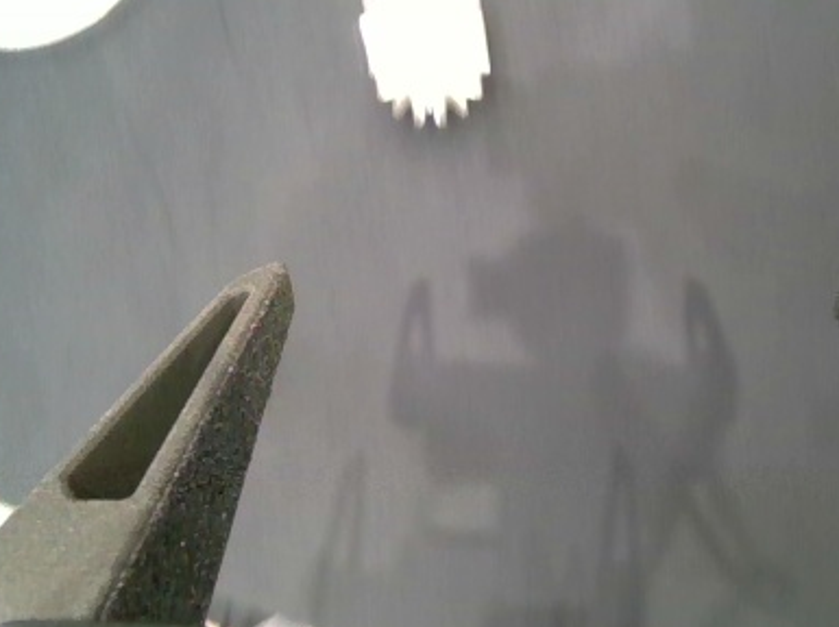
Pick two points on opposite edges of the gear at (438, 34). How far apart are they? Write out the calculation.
Real size ≈ 4.4 cm
Opposite edges: (367, 47), (485, 26)
Size in the image = √((485 − 367)² + (47 − 26)²) = 120 px
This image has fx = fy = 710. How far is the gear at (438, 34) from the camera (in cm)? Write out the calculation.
Depth = focal length × real size ÷ size in the image = 710 × 4.4 ÷ 120 = 26.0 cm
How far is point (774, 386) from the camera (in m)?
0.267
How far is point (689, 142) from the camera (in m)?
0.258
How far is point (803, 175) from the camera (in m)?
0.256
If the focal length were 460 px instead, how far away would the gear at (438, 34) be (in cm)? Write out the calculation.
Depth = focal length × real size ÷ size in the image = 460 × 4.4 ÷ 120 = 16.9 cm
